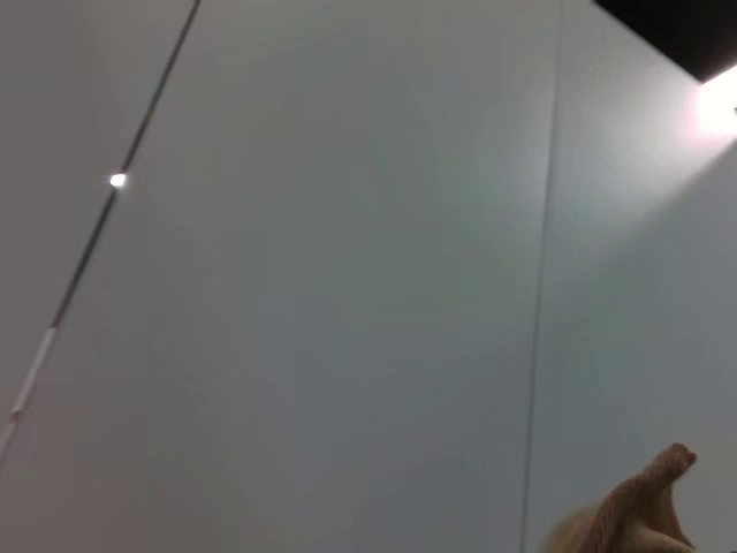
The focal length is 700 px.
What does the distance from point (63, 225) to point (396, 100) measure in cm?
29.3

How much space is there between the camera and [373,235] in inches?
20.28

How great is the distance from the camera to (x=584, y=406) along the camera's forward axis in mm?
618

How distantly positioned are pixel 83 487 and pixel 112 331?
0.080 metres

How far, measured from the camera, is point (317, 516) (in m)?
0.423

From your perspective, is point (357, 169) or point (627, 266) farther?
point (627, 266)

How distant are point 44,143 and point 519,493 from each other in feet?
1.365

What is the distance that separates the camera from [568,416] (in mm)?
604

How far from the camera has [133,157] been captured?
41.3 centimetres

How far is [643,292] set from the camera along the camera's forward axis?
0.705 meters

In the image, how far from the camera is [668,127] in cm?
81.3

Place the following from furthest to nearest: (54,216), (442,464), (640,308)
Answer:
(640,308), (442,464), (54,216)

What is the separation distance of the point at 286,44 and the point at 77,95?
170mm

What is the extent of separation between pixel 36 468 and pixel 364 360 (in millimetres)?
215

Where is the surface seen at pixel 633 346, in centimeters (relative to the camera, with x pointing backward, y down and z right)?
(-67.5, 6.4, 26.1)

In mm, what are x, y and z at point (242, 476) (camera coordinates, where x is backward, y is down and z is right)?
(-401, 112, -67)

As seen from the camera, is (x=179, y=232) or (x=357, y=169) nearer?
(x=179, y=232)

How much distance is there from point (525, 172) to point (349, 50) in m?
0.202

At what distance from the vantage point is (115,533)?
0.348 metres

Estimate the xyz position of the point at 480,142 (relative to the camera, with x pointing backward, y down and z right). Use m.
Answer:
(-0.619, -0.121, 0.106)

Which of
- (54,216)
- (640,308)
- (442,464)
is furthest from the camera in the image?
(640,308)

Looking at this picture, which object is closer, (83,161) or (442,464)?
(83,161)

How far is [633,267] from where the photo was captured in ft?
2.319
